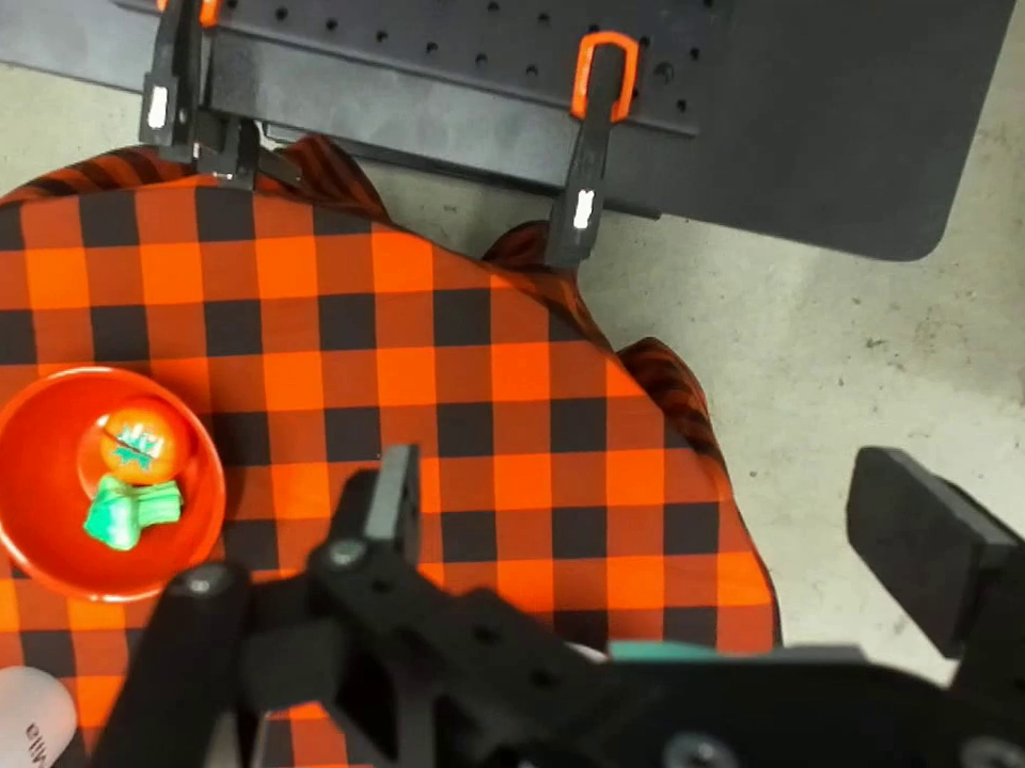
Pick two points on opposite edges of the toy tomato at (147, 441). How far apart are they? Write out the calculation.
Physical size ≈ 6.2 cm
Edges: (100, 441), (191, 441)
Size in pixels = 191 - 100 = 91 px
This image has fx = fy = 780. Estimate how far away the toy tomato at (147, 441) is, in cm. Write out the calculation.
Distance = focal length × physical size / size in pixels = 780 × 6.2 / 91 = 53.1 cm
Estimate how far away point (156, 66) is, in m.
0.377
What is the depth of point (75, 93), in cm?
122.0
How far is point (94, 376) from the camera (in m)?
0.517
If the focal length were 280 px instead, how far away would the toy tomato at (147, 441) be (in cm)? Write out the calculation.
Distance = focal length × physical size / size in pixels = 280 × 6.2 / 91 = 19.1 cm
